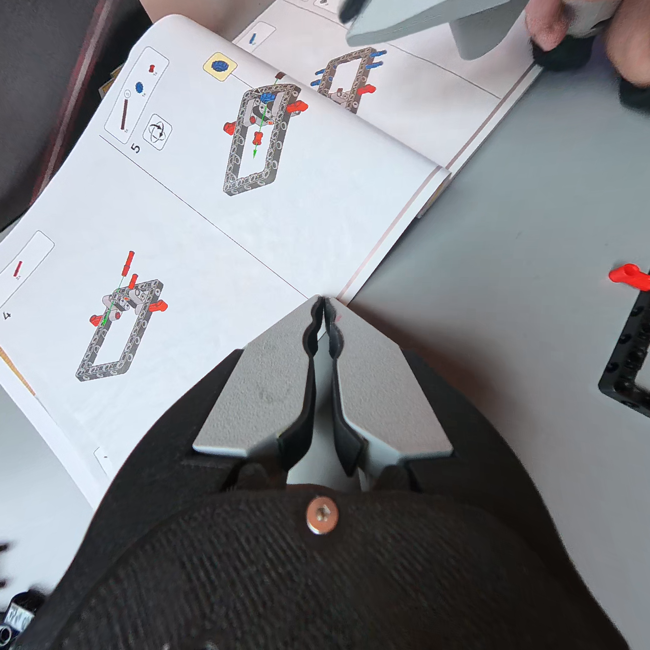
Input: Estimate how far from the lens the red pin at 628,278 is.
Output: 13.5 cm
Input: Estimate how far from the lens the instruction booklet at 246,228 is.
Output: 16.0 cm
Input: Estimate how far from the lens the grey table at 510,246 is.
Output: 15.1 cm
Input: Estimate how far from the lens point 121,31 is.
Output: 16.3 cm
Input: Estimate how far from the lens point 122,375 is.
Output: 15.4 cm
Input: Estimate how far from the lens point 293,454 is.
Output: 7.3 cm
